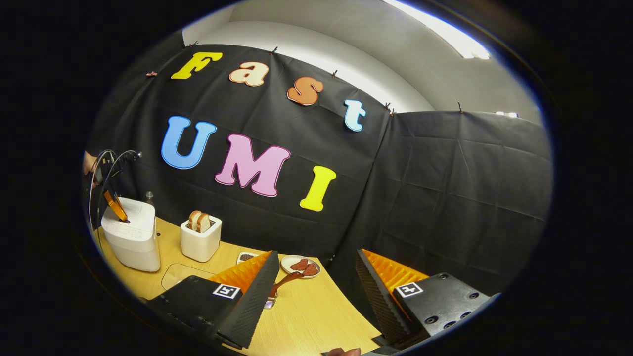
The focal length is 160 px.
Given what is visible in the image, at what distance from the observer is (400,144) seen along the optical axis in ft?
3.415

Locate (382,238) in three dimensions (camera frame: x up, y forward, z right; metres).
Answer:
(-0.399, 0.866, 0.405)

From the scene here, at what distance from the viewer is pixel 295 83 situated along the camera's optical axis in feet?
2.756

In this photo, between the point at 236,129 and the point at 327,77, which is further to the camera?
the point at 327,77

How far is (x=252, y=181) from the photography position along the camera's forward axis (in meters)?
0.807

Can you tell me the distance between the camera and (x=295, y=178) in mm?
894

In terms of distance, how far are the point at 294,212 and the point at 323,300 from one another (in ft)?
1.906

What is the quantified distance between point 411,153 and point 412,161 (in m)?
0.083

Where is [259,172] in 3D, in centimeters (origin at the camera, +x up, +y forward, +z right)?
(5.5, 81.6, -31.1)

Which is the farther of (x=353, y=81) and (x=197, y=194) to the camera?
(x=353, y=81)

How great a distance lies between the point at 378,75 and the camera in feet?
4.349

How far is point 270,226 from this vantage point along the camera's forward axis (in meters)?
0.856

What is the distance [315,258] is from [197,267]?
24.85 inches

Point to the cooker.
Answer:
[131, 240]

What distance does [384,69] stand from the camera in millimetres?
1393

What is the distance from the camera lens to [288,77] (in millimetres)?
813

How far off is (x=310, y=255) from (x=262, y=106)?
1113 millimetres

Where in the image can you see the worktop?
(316, 316)

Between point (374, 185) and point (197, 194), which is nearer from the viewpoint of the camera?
point (197, 194)
